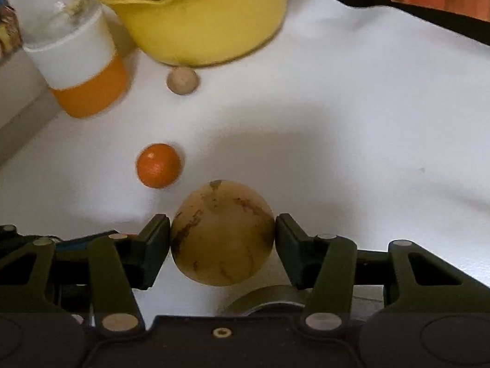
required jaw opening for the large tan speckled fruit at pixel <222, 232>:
4.0 centimeters
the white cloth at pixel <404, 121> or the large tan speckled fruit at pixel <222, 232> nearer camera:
the large tan speckled fruit
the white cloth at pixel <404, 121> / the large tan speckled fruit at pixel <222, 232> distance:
18.8 centimeters
